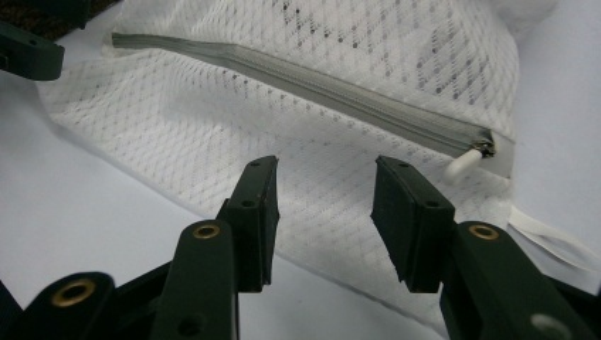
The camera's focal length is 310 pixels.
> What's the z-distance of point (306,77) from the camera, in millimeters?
around 147 mm
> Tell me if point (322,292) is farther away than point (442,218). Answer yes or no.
yes
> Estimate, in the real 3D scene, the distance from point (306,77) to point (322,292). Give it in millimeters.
around 98 mm
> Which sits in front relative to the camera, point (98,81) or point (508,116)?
point (508,116)
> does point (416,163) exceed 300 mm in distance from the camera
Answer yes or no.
no
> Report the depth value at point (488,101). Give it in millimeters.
around 129 mm
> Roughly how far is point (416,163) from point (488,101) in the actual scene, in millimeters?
around 40 mm
